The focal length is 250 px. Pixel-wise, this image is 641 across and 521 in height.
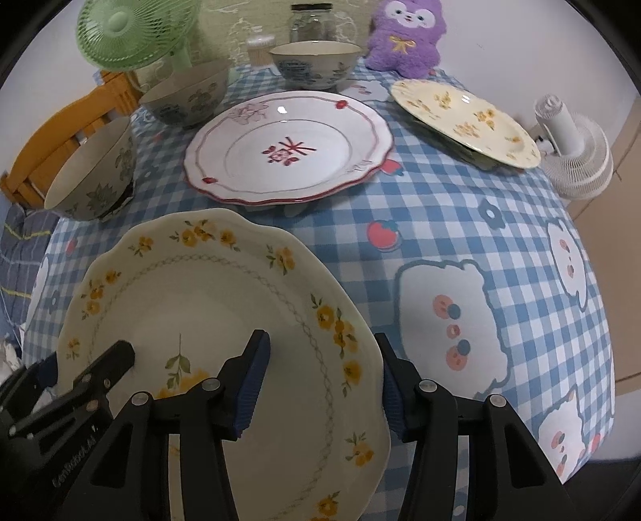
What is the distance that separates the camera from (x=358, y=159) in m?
0.176

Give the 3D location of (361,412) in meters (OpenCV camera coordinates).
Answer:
(0.018, 0.056, 0.088)

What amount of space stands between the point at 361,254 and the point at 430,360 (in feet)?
0.265

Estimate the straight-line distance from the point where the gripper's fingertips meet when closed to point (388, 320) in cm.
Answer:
4.3

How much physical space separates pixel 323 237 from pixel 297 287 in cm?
6.0

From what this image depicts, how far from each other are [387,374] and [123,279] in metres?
0.164

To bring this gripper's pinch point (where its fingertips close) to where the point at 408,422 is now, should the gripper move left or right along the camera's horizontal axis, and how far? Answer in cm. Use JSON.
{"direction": "right", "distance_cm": 2.7}

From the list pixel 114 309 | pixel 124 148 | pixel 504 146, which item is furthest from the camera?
pixel 504 146

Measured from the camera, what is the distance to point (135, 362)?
4.64 inches

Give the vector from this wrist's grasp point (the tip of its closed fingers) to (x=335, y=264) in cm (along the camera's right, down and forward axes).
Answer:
(0.9, -4.3, 2.8)

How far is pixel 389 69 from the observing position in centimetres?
32.2

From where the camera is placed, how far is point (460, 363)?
12.7 cm

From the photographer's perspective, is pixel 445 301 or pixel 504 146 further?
pixel 504 146

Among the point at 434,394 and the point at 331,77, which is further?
the point at 331,77

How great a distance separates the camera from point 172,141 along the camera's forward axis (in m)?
0.240

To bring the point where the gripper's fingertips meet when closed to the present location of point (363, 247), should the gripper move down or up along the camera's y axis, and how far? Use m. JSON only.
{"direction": "up", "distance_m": 0.055}

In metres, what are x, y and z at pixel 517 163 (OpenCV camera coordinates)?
(0.195, -0.109, 0.164)

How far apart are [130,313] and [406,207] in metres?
0.212

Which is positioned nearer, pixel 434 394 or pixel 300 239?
pixel 434 394

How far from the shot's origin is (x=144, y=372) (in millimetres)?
116

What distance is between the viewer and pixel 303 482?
86mm

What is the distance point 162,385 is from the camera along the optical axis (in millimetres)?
114

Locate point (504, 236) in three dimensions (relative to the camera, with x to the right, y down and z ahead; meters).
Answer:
(0.160, -0.033, 0.166)

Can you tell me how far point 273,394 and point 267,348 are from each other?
25 mm

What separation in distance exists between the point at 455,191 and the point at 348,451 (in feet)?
0.689

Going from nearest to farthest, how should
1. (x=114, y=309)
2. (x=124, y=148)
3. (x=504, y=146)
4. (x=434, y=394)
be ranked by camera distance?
1. (x=434, y=394)
2. (x=114, y=309)
3. (x=124, y=148)
4. (x=504, y=146)

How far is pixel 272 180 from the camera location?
18.5cm
